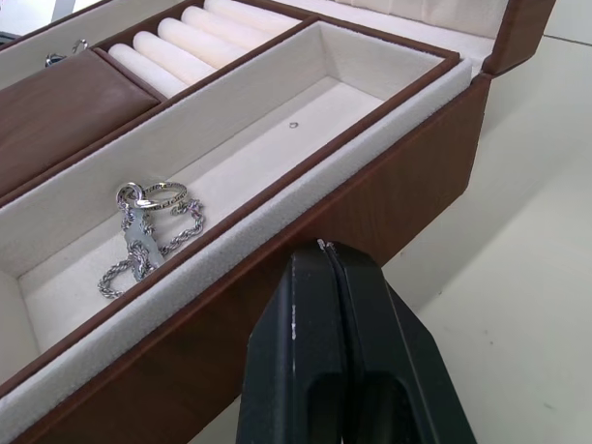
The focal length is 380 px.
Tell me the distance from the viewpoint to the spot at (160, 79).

0.150 meters

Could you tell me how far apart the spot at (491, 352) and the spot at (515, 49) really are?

0.090 meters

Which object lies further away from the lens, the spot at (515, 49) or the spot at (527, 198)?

the spot at (527, 198)

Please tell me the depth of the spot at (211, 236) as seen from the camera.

0.080 meters

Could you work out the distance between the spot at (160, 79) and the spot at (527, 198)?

0.151 meters

